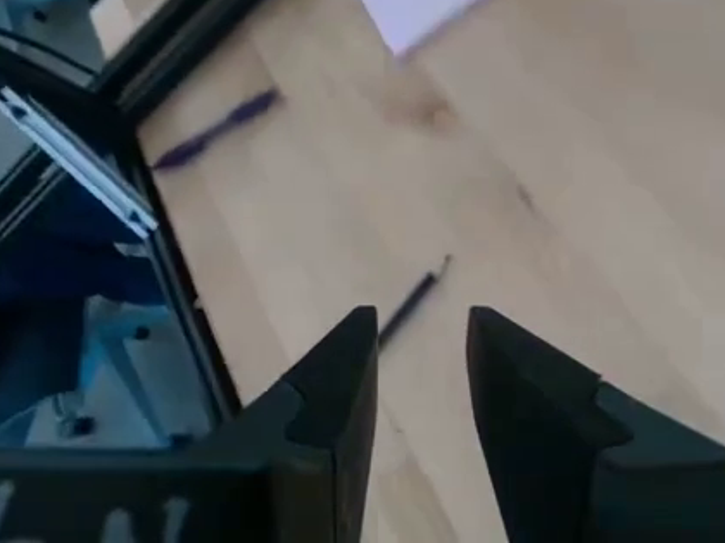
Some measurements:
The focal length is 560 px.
The z-distance from the camera to the thin pencil near 411,302 is 13 inches.
